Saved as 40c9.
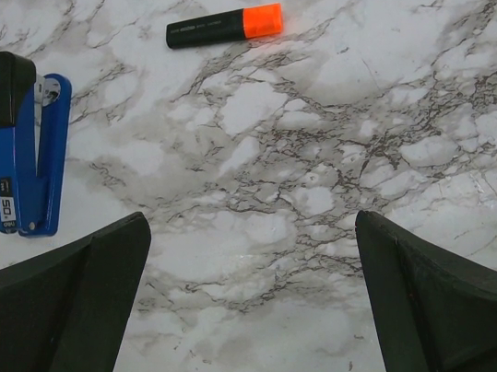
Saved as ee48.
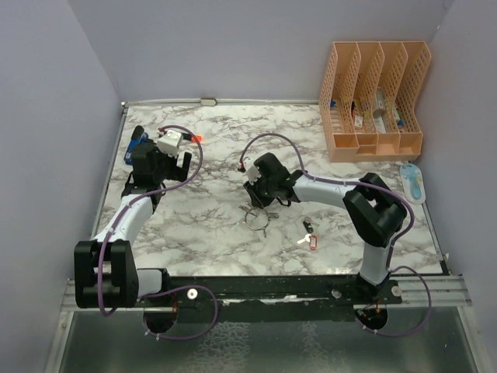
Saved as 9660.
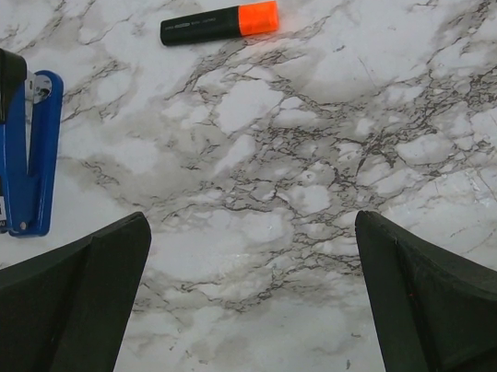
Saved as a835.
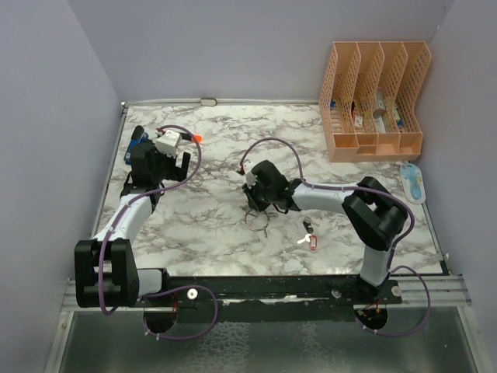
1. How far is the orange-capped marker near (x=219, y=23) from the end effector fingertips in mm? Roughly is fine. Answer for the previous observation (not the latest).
about 220 mm
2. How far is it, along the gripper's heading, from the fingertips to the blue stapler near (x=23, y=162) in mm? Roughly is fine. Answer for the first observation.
about 111 mm
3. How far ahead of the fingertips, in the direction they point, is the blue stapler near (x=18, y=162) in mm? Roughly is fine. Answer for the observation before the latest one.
about 110 mm
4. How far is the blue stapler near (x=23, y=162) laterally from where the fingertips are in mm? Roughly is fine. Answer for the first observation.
left by 189 mm
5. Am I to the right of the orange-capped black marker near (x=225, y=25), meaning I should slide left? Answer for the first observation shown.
yes
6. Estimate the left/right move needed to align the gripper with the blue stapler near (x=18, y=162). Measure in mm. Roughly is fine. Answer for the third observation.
left by 191 mm
